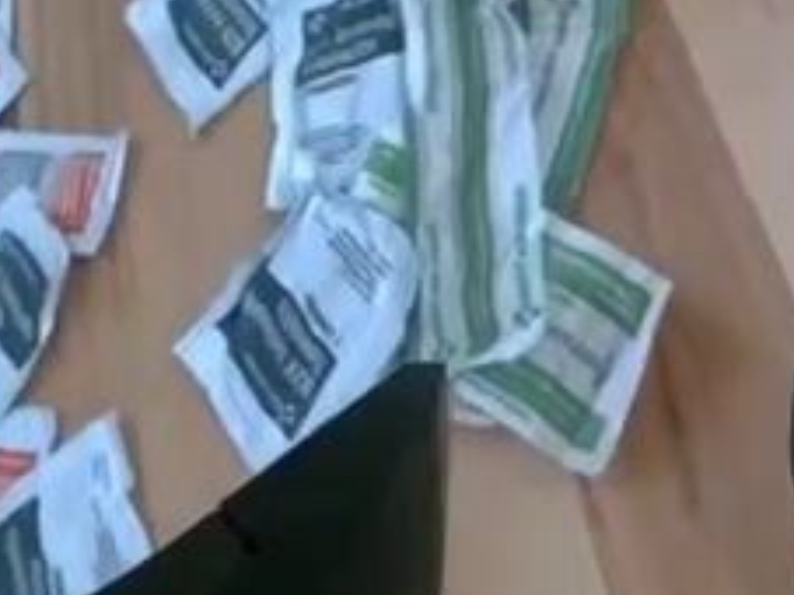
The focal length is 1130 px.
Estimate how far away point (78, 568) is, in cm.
23.4
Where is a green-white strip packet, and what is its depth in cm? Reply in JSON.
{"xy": [557, 390], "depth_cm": 17.8}
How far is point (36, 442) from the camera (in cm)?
25.5
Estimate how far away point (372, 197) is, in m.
0.224
